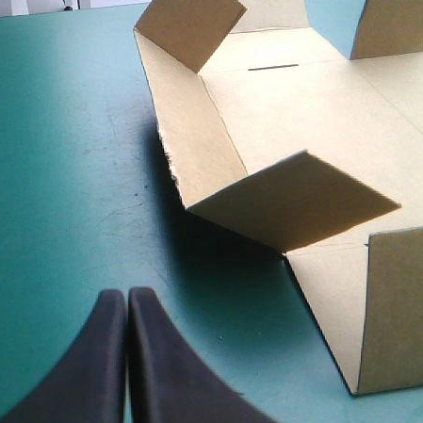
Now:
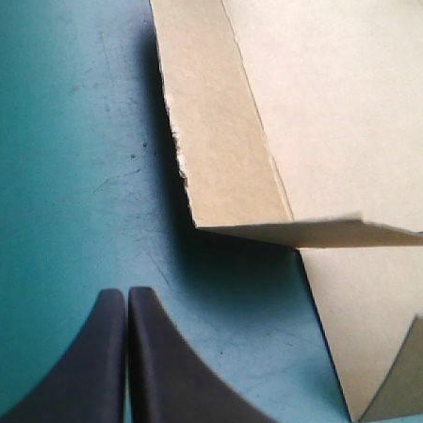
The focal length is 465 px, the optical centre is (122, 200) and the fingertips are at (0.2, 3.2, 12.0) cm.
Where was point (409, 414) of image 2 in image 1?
[408, 385]
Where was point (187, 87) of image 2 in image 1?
[176, 126]
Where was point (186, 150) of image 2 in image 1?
[177, 164]
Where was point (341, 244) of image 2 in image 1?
[317, 234]
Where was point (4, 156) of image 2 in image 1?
[26, 197]
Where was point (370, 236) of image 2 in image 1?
[337, 201]
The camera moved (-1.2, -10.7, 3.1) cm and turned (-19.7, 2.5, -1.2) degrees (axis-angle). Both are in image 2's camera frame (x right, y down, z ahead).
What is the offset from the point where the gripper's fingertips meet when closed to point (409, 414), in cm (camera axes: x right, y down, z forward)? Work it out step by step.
Same point in image 1: (408, 385)
Lens distortion: small
Corrected for the turn = (408, 385) rotated by (19.7, -2.5, 1.2) degrees = (360, 219)
Parallax in y = 219 − 414 = -195 px
Pixels from centre = 219 − 200 = 19 px
Depth = (focal length × move down − pixels from centre × move ahead) / parallax = (465 × (-10.7) − 19 × 3.1) / (-195) = (-4975.5 − 58.9) / (-195) = -5034.4 / (-195) = 25.8 cm
Right of the camera = (x − centre x) × depth / focal length = (409 − 122) × 25.8 / 465 = 15.9 cm
Down from the camera = (y − centre y) × depth / focal length = (414 − 200) × 25.8 / 465 = 11.9 cm
Offset = (right, down, depth) − fingertips = (15.9, 11.9, 25.8) − (0.2, 3.2, 12.0) = (15.7, 8.7, 13.8) cm
Is that point where the fingertips would close? no
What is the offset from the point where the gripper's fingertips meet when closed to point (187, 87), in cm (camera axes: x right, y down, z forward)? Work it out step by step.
Same point in image 1: (176, 126)
Lens distortion: small
Corrected for the turn = (176, 126) rotated by (19.7, -2.5, 1.2) degrees = (164, -53)
Parallax in y = -53 − 87 = -140 px
Pixels from centre = -53 − 200 = -253 px
Depth = (focal length × move down − pixels from centre × move ahead) / parallax = (465 × (-10.7) − (-253) × 3.1) / (-140) = (-4975.5 − (-784.3)) / (-140) = -4191.2 / (-140) = 29.9 cm
Right of the camera = (x − centre x) × depth / focal length = (187 − 122) × 29.9 / 465 = 4.2 cm
Down from the camera = (y − centre y) × depth / focal length = (87 − 200) × 29.9 / 465 = -7.3 cm
Offset = (right, down, depth) − fingertips = (4.2, -7.3, 29.9) − (0.2, 3.2, 12.0) = (4.0, -10.5, 17.9) cm
Is that point where the fingertips would close? no
